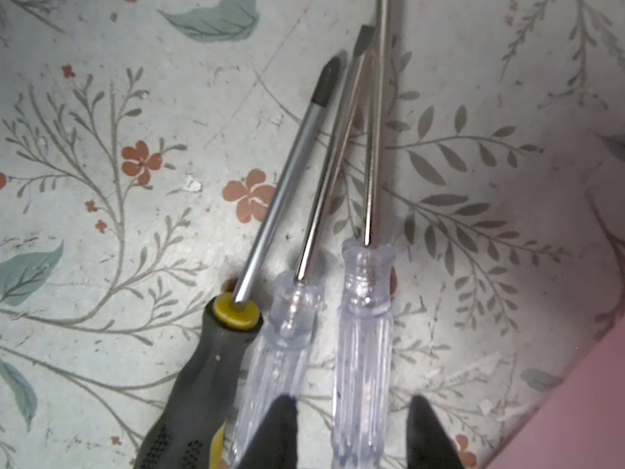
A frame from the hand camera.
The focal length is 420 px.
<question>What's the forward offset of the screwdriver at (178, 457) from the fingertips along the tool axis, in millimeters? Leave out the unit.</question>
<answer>17</answer>
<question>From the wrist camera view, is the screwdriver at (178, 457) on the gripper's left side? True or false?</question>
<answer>True</answer>
